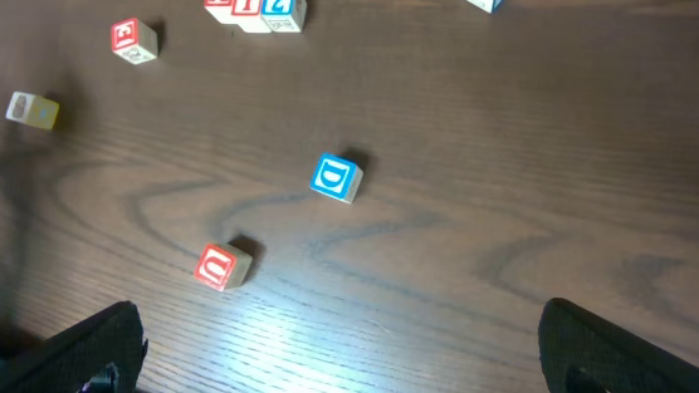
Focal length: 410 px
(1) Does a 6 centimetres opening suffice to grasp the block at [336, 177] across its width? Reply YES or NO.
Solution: YES
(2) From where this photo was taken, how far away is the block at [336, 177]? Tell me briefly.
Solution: 31.6 centimetres, roughly.
